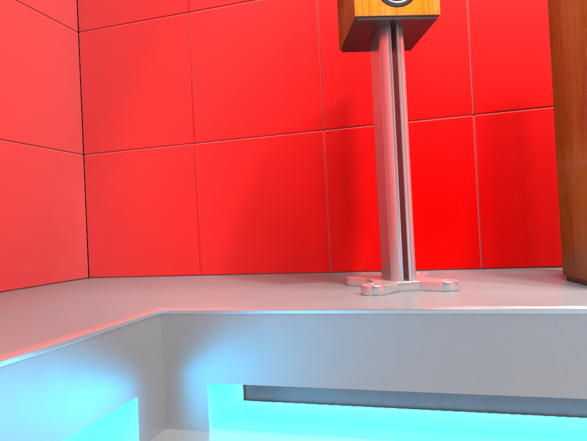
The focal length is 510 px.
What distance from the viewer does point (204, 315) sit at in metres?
1.06

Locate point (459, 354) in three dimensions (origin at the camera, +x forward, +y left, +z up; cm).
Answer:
(92, -30, -24)

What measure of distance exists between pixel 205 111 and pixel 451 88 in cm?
89

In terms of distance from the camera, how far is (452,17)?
168 cm

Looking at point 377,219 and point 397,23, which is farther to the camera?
point 377,219

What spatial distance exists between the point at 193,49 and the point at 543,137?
1273 millimetres

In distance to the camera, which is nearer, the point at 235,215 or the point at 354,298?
the point at 354,298

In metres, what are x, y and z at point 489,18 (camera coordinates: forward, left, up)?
(1.65, -0.63, 0.65)

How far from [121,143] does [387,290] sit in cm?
133

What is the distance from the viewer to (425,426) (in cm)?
103

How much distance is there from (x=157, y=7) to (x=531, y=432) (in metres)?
1.87

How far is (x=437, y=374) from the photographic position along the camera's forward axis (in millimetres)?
932

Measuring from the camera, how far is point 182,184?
1.96m

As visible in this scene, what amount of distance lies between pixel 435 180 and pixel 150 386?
1.11 metres

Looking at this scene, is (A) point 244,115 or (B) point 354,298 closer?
(B) point 354,298

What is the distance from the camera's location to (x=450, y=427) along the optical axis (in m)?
1.02

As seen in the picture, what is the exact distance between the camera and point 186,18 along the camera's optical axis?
195cm

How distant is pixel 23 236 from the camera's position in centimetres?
176

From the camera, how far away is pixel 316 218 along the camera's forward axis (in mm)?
1808

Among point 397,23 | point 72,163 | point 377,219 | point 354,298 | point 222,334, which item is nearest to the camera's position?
point 222,334

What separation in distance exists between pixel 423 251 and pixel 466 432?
30.7 inches

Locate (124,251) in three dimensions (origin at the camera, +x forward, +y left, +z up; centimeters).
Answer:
(203, 67, -12)

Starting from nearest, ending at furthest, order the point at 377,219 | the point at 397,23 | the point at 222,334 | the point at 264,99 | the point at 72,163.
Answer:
the point at 222,334 → the point at 397,23 → the point at 377,219 → the point at 264,99 → the point at 72,163
